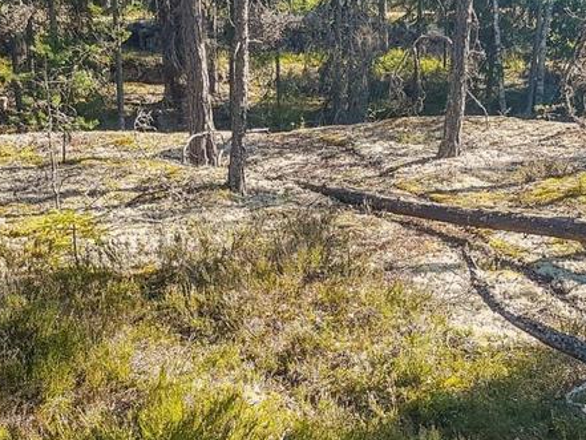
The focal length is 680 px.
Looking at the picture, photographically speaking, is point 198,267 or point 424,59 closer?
point 198,267

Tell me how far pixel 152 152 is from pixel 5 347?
10.0 meters

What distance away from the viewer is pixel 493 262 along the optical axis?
30.8 feet

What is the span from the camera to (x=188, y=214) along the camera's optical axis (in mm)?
10386

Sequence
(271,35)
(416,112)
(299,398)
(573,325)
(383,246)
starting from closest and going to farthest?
(299,398) < (573,325) < (383,246) < (271,35) < (416,112)

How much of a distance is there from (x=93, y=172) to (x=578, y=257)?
8891 mm

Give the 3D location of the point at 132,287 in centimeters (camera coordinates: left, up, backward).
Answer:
(175, -75, -738)

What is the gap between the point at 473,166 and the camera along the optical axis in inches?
598

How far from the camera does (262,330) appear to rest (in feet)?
22.5

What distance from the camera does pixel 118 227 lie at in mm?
9616

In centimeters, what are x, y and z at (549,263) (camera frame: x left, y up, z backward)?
(-359, -63, -945)

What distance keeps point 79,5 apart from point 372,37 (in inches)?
471

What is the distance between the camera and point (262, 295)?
7428mm

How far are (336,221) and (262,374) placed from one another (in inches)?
193

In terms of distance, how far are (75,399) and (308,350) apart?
2292 millimetres

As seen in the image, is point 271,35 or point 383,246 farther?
point 271,35

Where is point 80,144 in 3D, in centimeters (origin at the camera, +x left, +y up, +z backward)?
(508, 179, -1634)

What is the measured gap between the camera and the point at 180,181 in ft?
40.5

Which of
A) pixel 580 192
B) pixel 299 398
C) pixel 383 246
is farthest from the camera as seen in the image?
pixel 580 192

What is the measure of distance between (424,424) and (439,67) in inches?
1259

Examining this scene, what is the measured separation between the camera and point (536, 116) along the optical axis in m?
32.1

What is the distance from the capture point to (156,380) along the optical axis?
5.70 m
